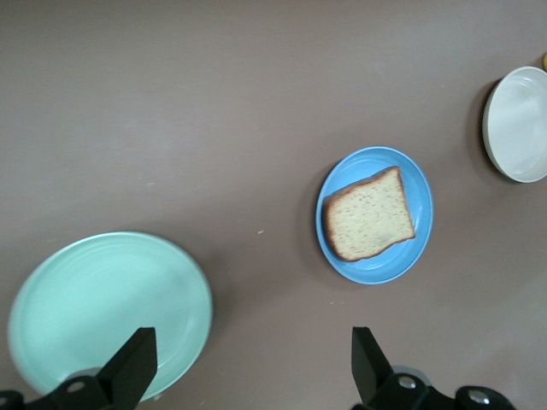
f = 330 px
In the wrist camera image, pointing straight at the slice located at x=369, y=216 requires the gripper to move up.
To point straight at the plate located at x=376, y=163, the robot's hand shifts in its camera picture up.
For alignment with the plate located at x=376, y=163, the direction of travel is right.
To grasp the slice located at x=369, y=216, the jaws have to slide right.
From the lens, the plate located at x=376, y=163 is about 49 centimetres away.
